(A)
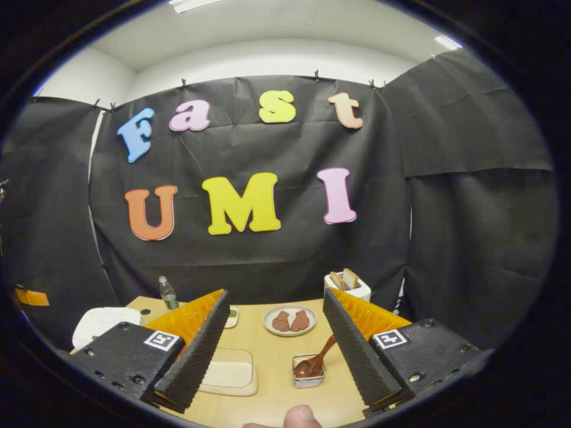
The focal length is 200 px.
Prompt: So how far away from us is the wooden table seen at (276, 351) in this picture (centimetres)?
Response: 45.1 centimeters.

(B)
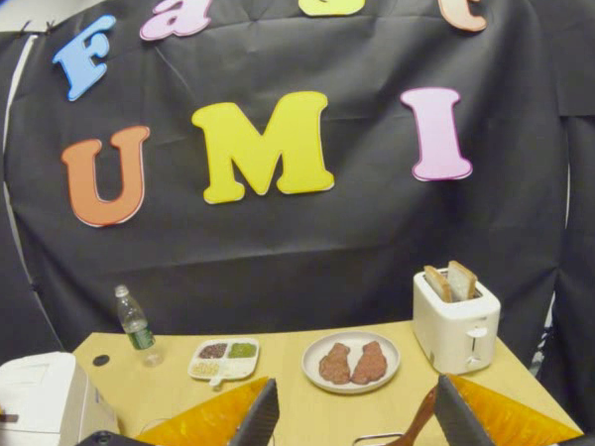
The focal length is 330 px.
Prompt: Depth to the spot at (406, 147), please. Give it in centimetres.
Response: 80.5 centimeters.

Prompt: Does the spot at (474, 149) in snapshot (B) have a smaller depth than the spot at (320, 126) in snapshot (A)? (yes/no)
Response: Yes.

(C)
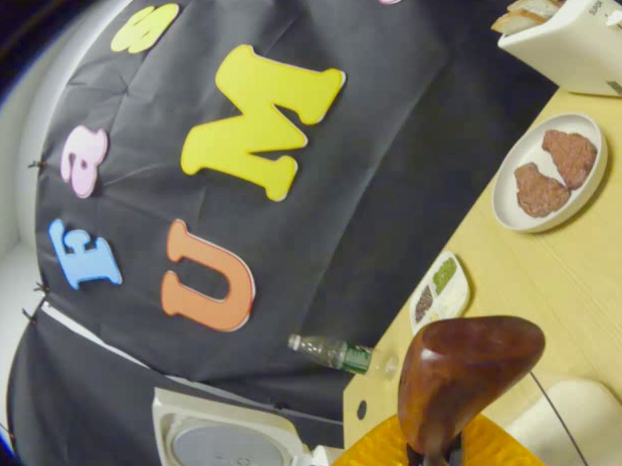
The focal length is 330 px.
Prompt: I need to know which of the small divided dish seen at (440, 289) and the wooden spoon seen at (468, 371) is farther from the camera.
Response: The small divided dish.

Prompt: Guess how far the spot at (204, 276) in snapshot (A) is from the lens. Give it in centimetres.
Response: 85.4 centimeters.

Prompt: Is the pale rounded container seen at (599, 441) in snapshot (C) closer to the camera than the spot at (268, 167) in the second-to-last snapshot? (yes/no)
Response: Yes.

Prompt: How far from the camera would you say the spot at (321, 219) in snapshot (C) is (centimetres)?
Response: 75.9 centimeters.

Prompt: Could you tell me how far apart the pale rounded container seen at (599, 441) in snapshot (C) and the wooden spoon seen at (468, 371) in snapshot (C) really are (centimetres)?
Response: 20.9 centimeters.

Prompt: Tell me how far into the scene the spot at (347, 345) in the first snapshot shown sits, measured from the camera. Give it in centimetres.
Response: 8.1 centimeters.

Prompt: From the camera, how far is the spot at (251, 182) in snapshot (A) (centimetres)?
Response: 90.0 centimeters.

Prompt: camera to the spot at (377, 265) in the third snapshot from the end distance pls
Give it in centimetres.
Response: 94.9 centimeters.

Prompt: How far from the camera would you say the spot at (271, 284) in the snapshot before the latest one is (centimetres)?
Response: 86.7 centimeters.

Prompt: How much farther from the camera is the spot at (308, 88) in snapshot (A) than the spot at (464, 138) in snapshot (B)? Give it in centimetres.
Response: 16.5 centimeters.

